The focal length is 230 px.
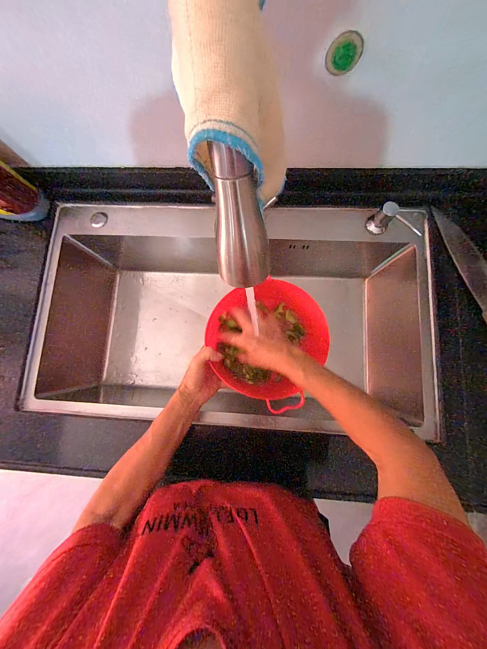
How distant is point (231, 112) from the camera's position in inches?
4.56

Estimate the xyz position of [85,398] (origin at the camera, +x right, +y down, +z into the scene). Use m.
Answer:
(-0.401, 0.188, 0.582)

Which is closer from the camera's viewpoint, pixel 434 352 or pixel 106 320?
pixel 434 352

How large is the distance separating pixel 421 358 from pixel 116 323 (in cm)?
74.9

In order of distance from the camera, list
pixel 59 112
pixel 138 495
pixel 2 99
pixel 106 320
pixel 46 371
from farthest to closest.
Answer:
pixel 106 320
pixel 46 371
pixel 59 112
pixel 2 99
pixel 138 495

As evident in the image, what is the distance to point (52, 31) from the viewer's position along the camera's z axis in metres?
0.341

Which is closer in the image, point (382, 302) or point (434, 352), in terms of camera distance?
point (434, 352)

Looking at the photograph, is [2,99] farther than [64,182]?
No

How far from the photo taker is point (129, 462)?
1.063ft

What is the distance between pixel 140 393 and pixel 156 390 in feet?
0.143

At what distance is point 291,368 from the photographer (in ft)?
1.125

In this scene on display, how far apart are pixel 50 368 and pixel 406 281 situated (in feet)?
2.599

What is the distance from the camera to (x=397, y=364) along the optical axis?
49.4 cm

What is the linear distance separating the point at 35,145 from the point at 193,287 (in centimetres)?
41.2

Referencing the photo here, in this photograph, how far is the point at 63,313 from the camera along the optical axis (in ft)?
1.752

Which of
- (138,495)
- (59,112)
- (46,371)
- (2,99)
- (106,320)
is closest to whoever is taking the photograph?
(138,495)

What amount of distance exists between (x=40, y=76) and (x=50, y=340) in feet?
1.521

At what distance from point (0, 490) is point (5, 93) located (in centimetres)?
194.1

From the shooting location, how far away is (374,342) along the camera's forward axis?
0.576 metres

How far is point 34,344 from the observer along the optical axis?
1.570 feet

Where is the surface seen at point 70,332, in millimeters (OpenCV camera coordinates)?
(-420, 19, 555)

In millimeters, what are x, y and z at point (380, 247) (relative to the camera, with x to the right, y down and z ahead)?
(348, -197, 584)

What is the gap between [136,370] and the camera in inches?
25.48
